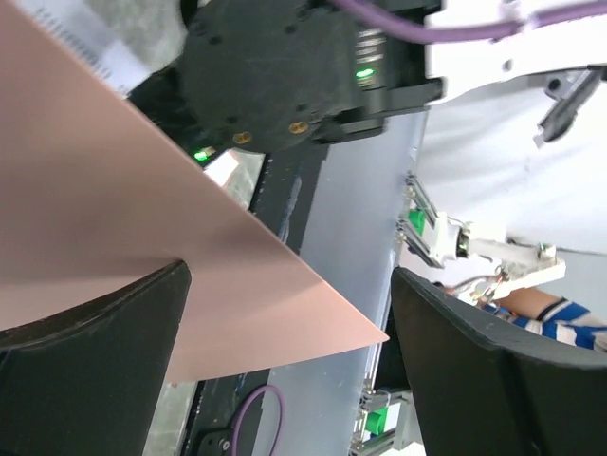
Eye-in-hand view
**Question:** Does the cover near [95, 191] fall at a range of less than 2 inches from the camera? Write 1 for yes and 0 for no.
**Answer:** 0

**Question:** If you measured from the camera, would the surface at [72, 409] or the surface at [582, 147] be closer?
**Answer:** the surface at [72, 409]

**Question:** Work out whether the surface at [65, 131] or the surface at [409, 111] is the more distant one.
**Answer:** the surface at [409, 111]

